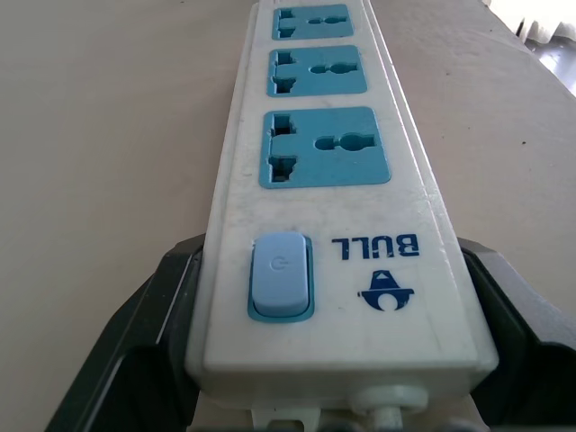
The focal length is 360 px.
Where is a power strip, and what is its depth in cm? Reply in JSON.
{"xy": [337, 301], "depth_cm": 6.8}
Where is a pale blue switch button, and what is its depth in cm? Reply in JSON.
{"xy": [281, 294], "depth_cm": 6.6}
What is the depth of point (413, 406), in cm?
6.8
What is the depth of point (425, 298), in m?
0.07
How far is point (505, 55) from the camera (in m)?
0.19
